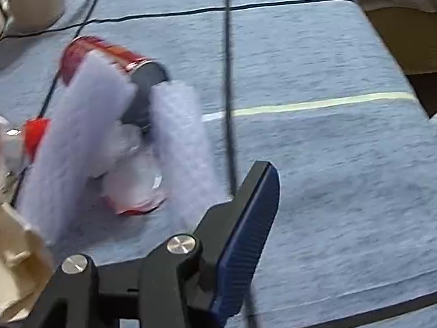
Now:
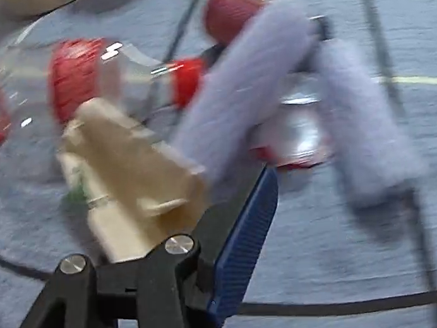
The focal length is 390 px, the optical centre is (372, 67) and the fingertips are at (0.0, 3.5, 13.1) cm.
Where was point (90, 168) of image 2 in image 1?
out of view
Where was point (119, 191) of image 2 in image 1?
out of view
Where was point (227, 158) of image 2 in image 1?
[63, 211]
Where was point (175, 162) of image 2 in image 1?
[16, 220]
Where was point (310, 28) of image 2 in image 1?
[130, 77]
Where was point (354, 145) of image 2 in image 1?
[171, 192]
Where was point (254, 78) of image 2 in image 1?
[73, 138]
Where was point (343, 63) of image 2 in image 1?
[170, 107]
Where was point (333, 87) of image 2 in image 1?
[159, 133]
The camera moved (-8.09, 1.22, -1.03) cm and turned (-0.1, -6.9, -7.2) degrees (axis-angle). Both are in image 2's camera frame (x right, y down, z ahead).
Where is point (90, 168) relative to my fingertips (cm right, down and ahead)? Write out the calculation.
In image 1: out of view, so can't triangulate
Estimated depth ≈ 15.2 cm
Right of the camera ≈ -14.0 cm
Down from the camera ≈ 5.0 cm
Offset = (right, down, depth) - fingertips = (-14.0, 5.0, 15.2) - (0.0, 3.5, 13.1) = (-14.0, 1.5, 2.1) cm
Between the fingers? no
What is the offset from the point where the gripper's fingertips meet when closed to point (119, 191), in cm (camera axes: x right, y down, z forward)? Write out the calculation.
In image 1: out of view, so can't triangulate
Estimated depth ≈ 15.2 cm
Right of the camera ≈ -12.2 cm
Down from the camera ≈ 5.9 cm
Offset = (right, down, depth) - fingertips = (-12.2, 5.9, 15.2) - (0.0, 3.5, 13.1) = (-12.2, 2.4, 2.1) cm
Between the fingers? no
